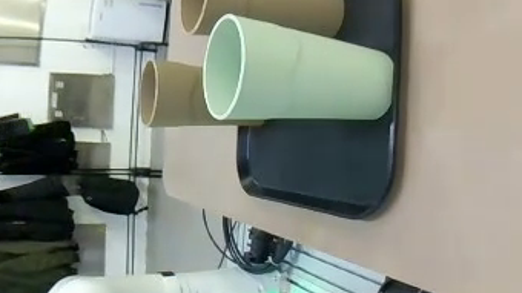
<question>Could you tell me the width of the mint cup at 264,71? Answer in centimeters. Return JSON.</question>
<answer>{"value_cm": 7.4}</answer>
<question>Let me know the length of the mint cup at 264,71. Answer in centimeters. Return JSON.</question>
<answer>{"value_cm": 17.0}</answer>
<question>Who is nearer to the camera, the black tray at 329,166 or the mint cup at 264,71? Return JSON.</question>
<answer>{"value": "mint cup"}</answer>
